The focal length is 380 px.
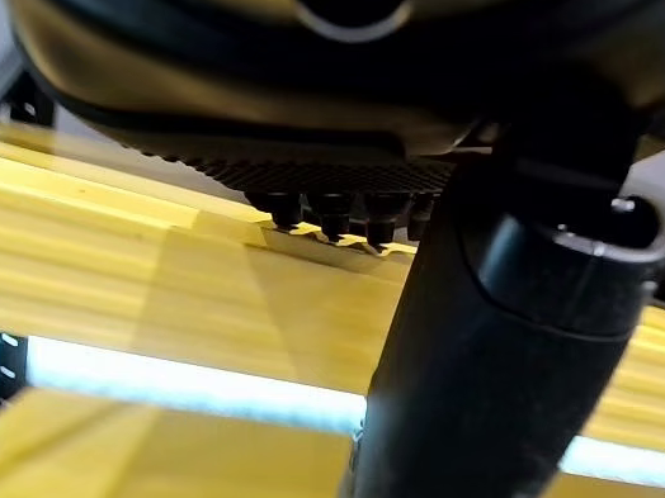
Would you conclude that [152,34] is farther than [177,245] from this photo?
No

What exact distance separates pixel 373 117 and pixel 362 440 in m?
0.088

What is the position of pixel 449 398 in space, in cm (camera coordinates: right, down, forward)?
(2.3, 3.0, 7.4)

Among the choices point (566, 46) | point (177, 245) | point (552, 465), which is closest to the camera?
point (566, 46)

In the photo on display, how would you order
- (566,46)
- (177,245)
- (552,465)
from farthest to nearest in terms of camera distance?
(177,245) → (552,465) → (566,46)

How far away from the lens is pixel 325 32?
5.4 centimetres

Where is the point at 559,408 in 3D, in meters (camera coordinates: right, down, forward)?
(0.042, 0.030, 0.068)

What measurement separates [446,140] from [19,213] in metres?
0.143

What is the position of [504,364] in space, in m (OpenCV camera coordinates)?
(0.030, 0.021, 0.065)

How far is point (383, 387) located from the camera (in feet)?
0.318

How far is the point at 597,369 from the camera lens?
0.064 m

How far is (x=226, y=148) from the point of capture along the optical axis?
0.239 ft

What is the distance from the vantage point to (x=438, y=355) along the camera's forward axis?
2.98 inches

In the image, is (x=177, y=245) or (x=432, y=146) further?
(x=177, y=245)

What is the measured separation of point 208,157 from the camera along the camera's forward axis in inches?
3.03

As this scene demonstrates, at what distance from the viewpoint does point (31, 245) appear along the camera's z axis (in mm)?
138

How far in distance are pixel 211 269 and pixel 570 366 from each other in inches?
4.00

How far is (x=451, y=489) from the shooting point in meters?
0.080

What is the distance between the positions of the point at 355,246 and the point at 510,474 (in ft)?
0.250

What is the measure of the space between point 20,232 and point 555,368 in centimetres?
16.2

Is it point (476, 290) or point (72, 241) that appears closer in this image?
point (476, 290)

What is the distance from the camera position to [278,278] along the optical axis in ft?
0.406

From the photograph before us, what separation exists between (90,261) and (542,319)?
0.446ft
